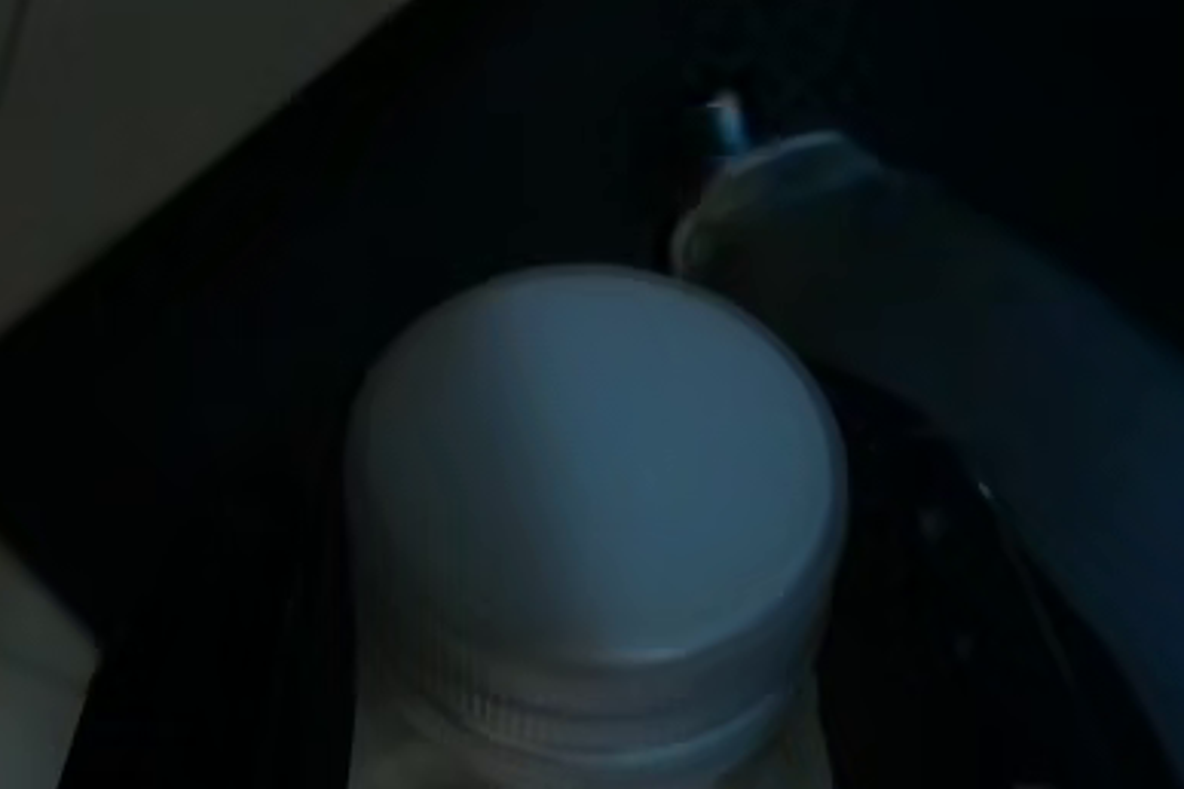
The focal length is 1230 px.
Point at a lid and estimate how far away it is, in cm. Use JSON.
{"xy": [598, 469], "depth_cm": 8.0}
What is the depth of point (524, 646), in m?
0.073
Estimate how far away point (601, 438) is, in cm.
8.1
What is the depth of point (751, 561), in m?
0.076
